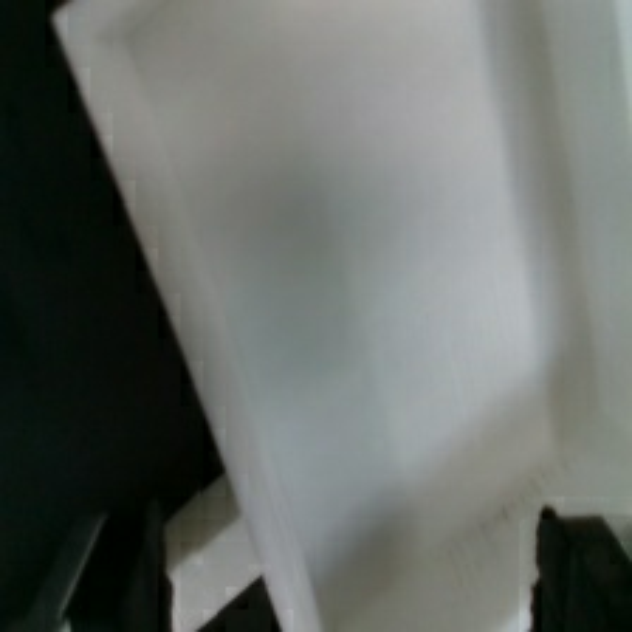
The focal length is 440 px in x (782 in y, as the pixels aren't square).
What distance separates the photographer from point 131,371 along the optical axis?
0.207 metres

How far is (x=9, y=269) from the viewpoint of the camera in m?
0.190

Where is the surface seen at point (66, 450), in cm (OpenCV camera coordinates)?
(-11.8, 3.6, 20.8)

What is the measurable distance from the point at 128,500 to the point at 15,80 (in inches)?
4.52

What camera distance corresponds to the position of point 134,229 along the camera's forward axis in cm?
19.6

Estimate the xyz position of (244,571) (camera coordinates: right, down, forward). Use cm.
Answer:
(-3.7, 7.1, 21.8)

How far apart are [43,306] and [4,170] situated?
0.114 ft

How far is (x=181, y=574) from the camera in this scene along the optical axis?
215 mm

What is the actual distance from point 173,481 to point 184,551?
0.065ft

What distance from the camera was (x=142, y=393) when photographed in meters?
0.209

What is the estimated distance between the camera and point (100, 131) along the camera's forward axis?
186mm

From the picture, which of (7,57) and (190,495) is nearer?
(7,57)

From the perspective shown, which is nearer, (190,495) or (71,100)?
(71,100)

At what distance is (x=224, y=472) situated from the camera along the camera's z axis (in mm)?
223

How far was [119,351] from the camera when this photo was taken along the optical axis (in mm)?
204

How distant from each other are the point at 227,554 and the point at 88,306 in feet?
0.296

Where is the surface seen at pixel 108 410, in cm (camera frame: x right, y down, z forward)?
(-9.9, 2.6, 20.8)

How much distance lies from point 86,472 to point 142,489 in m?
0.026

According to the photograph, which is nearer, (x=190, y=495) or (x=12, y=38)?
(x=12, y=38)

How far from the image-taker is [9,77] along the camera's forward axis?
178 millimetres

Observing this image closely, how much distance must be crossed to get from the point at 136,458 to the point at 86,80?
0.098 metres
